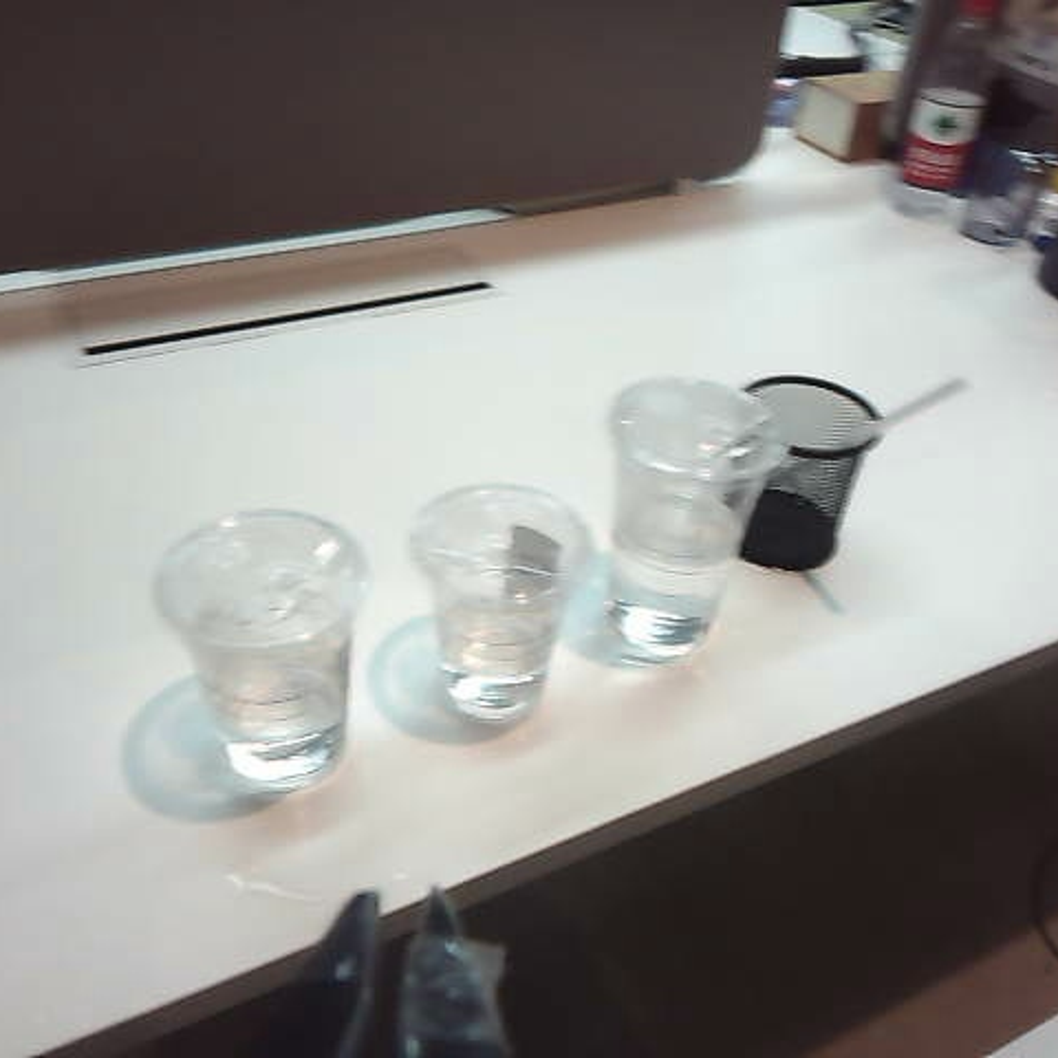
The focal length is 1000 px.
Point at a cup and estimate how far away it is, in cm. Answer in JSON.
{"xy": [263, 589], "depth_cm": 45.8}
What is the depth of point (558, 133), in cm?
105.5
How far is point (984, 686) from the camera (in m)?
0.622
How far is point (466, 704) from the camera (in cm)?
55.3
